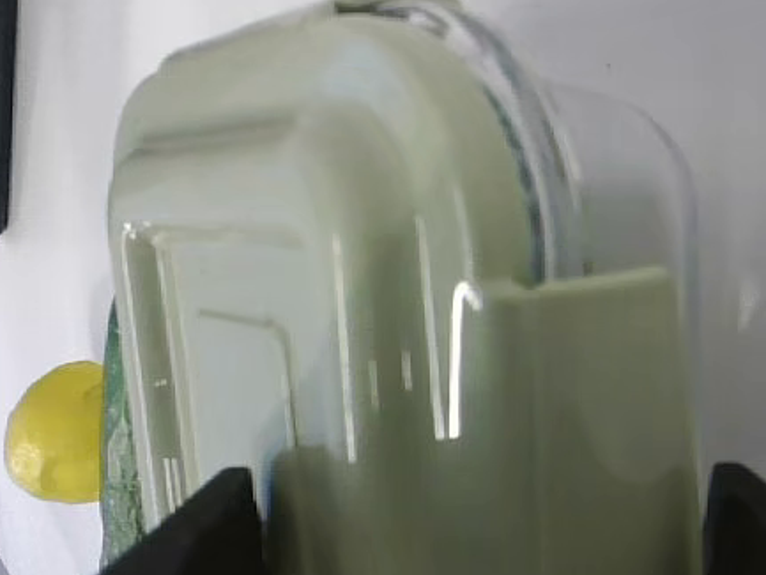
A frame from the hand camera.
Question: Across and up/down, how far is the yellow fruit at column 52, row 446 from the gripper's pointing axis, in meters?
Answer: Shift 0.155 m left and 0.096 m down.

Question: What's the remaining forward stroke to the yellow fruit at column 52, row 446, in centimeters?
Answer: 18.4 cm more.

